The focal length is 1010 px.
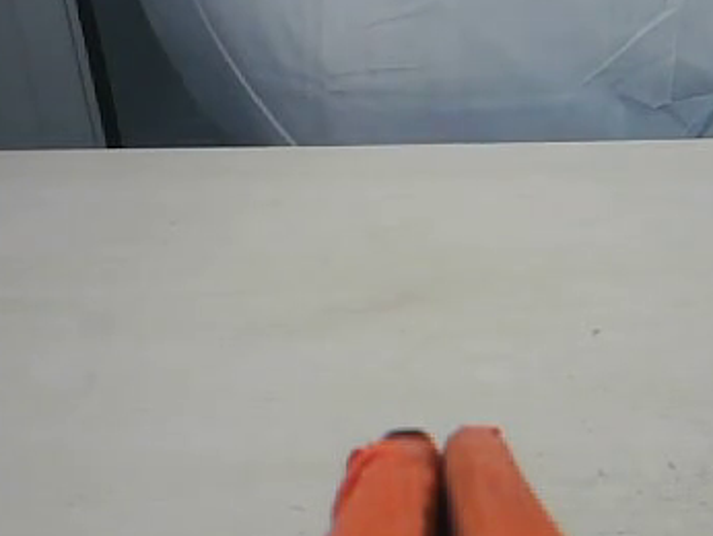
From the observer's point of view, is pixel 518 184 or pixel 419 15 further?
pixel 419 15

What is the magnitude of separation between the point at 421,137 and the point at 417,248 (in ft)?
0.698

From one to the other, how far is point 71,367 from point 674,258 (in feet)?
1.042

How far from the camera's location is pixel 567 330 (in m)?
0.493

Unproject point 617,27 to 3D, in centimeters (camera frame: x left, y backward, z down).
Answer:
(-18.7, -71.4, -17.2)

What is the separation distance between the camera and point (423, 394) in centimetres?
45.6

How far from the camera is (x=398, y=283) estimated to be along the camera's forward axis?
21.33 inches

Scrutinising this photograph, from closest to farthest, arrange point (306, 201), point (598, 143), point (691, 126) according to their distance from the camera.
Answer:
point (306, 201) → point (598, 143) → point (691, 126)

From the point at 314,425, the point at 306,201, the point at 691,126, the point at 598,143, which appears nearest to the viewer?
the point at 314,425

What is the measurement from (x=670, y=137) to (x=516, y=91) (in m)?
0.124

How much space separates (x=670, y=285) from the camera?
1.711 ft

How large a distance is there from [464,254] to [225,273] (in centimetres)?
13.2

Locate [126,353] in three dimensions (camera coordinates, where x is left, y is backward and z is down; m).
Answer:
(0.111, -0.503, 0.041)

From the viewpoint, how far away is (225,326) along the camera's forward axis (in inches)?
20.40

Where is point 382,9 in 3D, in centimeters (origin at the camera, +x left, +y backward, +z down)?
(-1.8, -72.2, -18.5)

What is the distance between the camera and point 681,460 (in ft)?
1.336

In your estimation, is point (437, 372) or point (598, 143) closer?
point (437, 372)

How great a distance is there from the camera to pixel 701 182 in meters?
0.624

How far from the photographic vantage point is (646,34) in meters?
0.714

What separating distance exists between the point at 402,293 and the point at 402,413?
0.101 metres

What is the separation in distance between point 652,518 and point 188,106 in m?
0.623

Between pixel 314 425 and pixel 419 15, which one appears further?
pixel 419 15

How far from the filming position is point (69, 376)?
1.609ft
